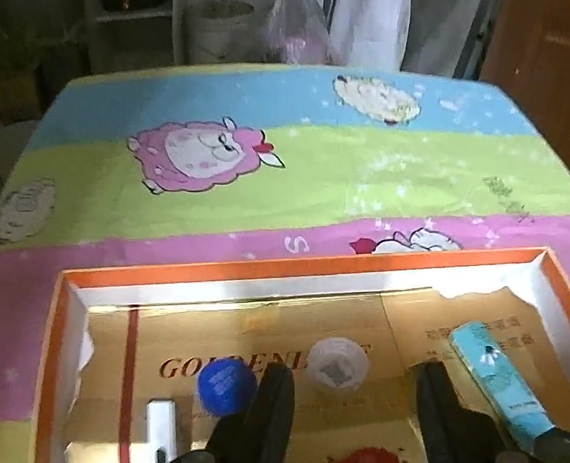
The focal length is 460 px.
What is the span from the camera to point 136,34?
1.503m

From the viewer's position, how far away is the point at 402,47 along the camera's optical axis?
54.60 inches

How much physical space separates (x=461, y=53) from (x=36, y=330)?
126.3 centimetres

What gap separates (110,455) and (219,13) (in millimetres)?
1823

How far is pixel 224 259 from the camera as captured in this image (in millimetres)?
288

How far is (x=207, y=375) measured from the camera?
0.211m

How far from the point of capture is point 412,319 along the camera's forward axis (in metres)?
0.257

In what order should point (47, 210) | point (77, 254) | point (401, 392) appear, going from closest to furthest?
point (401, 392) < point (77, 254) < point (47, 210)

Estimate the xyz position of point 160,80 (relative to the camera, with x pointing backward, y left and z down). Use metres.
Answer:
(-0.471, 0.141, -0.165)

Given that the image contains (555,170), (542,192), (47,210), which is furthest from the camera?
(555,170)

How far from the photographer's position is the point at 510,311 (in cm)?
26.0

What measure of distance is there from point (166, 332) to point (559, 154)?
2.669 feet

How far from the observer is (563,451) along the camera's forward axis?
0.125 meters

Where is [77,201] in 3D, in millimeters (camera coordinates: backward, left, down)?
(-324, 160, -25)

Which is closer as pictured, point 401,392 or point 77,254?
point 401,392

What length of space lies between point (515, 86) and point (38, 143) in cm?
95.1

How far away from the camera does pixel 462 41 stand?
123.6cm

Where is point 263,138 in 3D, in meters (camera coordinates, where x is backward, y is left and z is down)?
(-0.389, 0.020, -0.080)

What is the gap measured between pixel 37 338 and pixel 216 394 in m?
0.120

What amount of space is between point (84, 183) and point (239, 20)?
1.443 m

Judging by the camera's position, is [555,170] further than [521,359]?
Yes

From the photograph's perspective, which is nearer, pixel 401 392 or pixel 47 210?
pixel 401 392

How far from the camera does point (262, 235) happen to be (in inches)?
12.05
